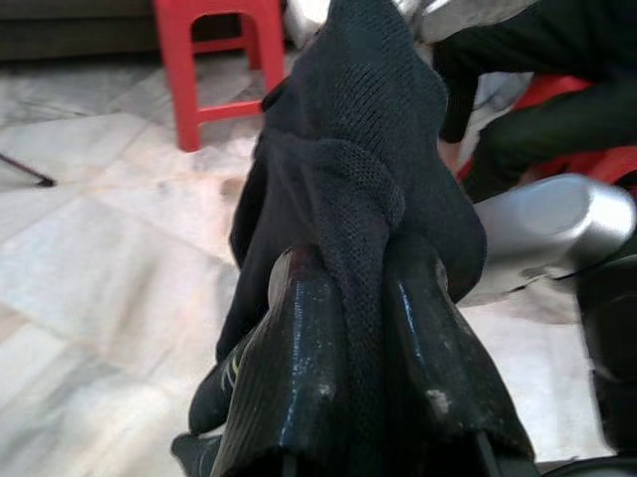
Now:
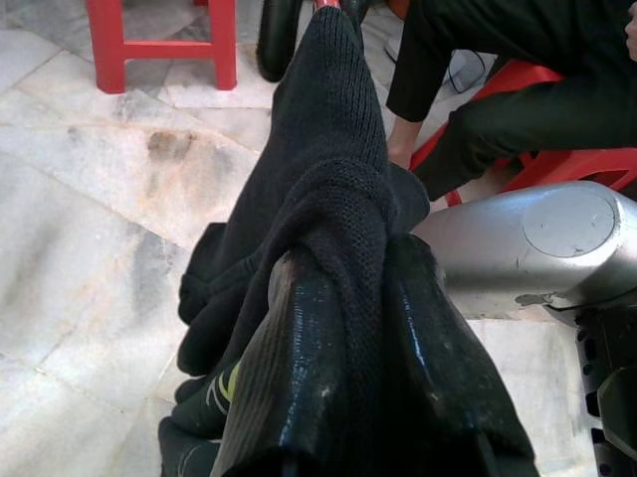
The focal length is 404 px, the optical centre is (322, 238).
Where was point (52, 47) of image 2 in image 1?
[143, 122]
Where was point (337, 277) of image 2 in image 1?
on the gripper
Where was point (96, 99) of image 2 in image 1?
[178, 158]
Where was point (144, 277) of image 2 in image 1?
[225, 302]
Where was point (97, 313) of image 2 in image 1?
[189, 333]
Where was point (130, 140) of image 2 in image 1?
[207, 188]
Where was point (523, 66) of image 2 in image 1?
[548, 80]
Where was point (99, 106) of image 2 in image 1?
[181, 164]
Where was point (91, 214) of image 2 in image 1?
[179, 252]
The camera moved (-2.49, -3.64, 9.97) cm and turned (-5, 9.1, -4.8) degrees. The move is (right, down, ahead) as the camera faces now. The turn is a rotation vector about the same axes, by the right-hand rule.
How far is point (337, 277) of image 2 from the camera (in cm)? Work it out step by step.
Match in image 1: it moves with the camera, so can't triangulate
Estimated depth ≈ 6.8 cm
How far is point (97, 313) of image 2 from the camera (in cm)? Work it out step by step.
Match in image 1: (189, 333)
Lens distortion: small
Without the rotation = (189, 333) rotated by (5, -9.1, 4.8) degrees = (110, 287)
Parallax in y = 287 − 313 = -26 px
Pixels from centre = 287 − 238 = 49 px
Depth = (focal length × move down − pixels from centre × move ahead) / parallax = (404 × (-3.64) − 49 × 9.97) / (-26) = (-1470.56 − 488.53) / (-26) = -1959.09 / (-26) = 75.3 cm
